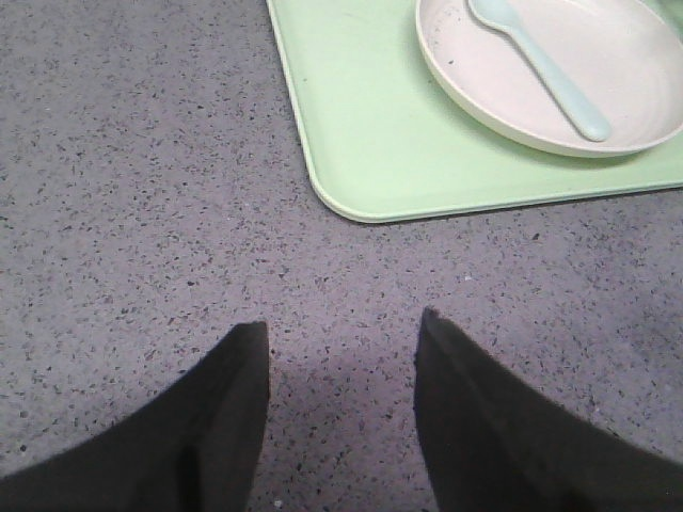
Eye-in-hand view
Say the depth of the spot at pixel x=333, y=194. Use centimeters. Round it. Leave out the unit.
30
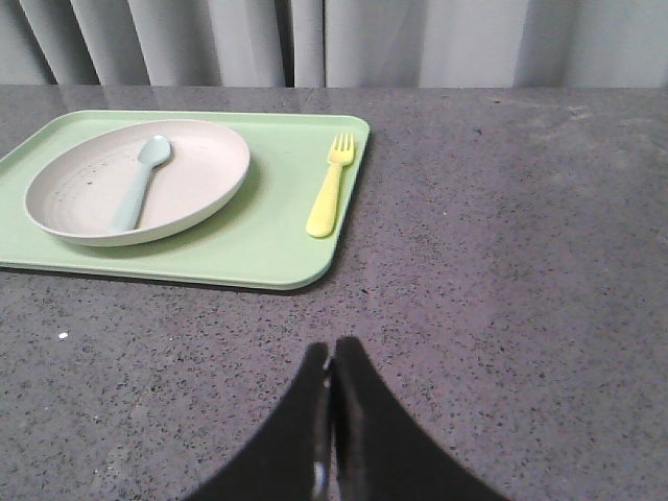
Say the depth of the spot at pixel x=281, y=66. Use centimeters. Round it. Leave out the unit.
67
